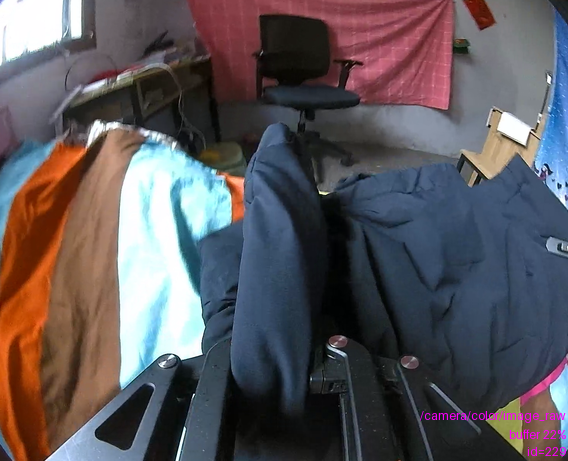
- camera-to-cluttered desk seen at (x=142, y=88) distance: 53 centimetres
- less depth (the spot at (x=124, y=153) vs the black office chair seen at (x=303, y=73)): the spot at (x=124, y=153)
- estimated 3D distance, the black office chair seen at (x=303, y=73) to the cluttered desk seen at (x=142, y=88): 105 centimetres
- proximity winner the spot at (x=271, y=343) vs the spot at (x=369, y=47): the spot at (x=271, y=343)
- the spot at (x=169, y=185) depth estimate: 34 centimetres
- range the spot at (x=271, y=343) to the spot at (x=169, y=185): 35 centimetres
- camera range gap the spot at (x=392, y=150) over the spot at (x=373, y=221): 150 centimetres
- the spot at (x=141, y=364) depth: 22 centimetres
